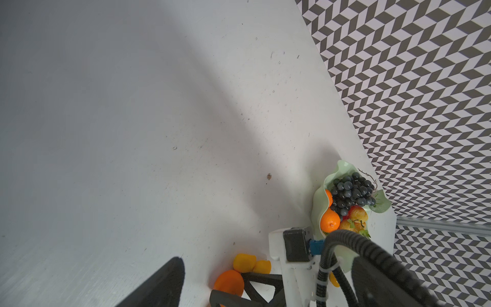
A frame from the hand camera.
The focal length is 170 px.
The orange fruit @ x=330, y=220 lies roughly 11.1 inches from the fingertips.
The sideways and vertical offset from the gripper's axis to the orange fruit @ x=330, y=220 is 5.4 inches right and 6.1 inches down.
